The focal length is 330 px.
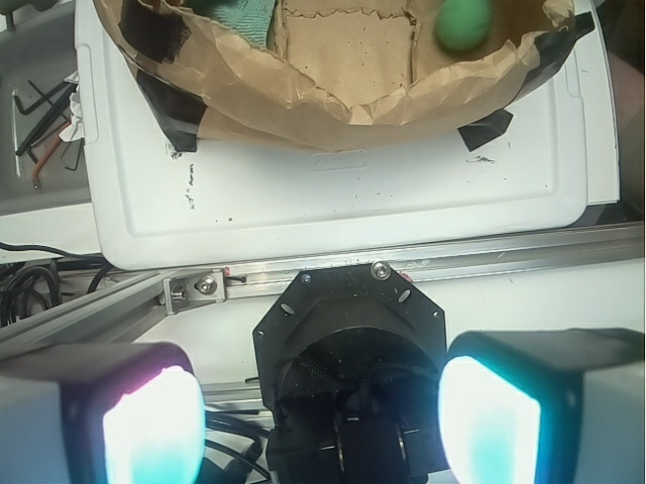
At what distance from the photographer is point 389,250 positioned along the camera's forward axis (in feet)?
0.852

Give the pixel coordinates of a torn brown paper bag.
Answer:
[333, 101]

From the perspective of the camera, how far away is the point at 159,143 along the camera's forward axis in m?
0.267

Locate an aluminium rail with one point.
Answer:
(525, 253)

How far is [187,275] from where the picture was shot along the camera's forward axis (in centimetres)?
25.8

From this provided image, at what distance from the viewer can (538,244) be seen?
257 mm

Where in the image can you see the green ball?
[464, 22]

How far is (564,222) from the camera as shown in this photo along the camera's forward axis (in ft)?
0.838

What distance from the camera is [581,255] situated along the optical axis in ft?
0.836

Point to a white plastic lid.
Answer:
(333, 202)
